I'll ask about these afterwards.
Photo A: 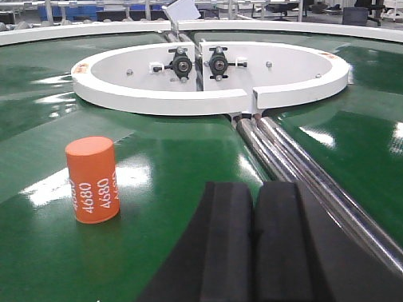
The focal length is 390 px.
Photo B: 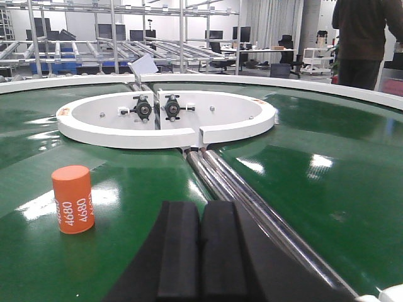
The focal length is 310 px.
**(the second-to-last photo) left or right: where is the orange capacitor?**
left

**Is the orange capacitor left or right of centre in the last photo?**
left

